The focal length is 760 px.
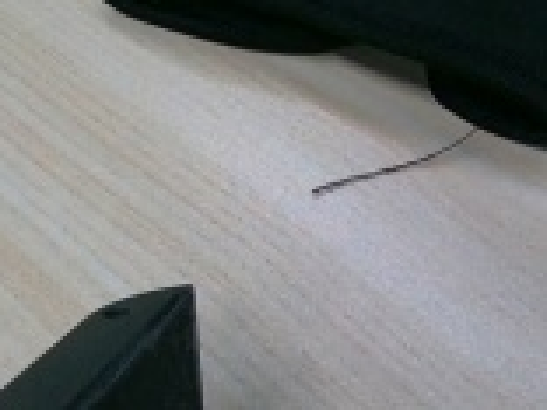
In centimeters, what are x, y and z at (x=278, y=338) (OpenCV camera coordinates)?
(0.1, 1.9, 11.1)

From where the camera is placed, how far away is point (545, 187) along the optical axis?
0.12 m

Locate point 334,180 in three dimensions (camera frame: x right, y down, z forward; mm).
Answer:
(10, -4, 125)

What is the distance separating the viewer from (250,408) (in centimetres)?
10.6

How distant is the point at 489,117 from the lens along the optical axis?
12.6cm

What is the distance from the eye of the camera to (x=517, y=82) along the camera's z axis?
117mm

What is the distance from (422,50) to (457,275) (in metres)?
0.04

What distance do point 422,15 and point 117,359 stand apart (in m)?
0.08

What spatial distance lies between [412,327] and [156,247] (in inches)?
1.65

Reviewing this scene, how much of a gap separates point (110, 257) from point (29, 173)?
0.076ft

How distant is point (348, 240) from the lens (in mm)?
118

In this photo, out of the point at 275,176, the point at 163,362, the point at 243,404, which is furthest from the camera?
the point at 275,176

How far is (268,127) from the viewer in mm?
134

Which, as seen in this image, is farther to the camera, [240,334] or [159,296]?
[240,334]

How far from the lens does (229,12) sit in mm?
142

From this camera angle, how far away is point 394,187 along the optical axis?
12.2 centimetres

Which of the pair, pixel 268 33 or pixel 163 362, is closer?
pixel 163 362
